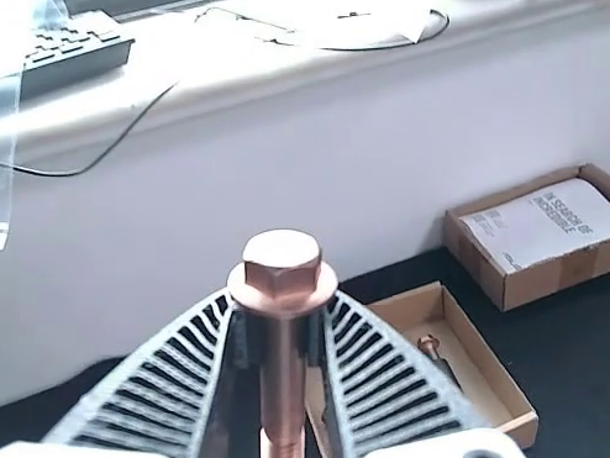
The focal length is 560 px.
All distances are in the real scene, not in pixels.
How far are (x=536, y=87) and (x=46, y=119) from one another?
47.4 centimetres

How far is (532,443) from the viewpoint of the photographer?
49.3cm

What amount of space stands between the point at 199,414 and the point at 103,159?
39.2 centimetres

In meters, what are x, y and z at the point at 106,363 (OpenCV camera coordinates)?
(-0.200, 0.136, 0.587)

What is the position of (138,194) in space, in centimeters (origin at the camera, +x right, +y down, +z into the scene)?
(-14.1, -2.9, 48.0)

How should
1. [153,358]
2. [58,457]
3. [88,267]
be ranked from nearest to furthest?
1. [58,457]
2. [153,358]
3. [88,267]

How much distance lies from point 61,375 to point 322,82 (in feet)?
1.254

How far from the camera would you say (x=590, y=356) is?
0.558 m

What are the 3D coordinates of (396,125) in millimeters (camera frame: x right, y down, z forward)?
(90, -102, 545)

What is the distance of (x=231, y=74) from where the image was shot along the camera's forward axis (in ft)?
1.486

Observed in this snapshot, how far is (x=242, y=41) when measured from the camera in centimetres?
49.9

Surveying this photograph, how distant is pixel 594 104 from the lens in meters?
0.635

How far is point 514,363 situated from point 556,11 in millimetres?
349

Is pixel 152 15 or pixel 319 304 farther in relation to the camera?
pixel 152 15

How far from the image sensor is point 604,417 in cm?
50.4

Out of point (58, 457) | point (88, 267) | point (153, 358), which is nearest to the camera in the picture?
point (58, 457)

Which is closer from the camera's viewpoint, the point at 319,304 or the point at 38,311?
the point at 319,304

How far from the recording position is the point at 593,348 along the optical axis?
1.854 ft

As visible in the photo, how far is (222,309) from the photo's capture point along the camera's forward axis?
4.62 inches

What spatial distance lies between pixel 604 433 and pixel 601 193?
1.051ft

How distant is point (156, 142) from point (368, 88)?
195 mm

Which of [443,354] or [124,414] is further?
[443,354]

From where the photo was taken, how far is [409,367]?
0.314ft
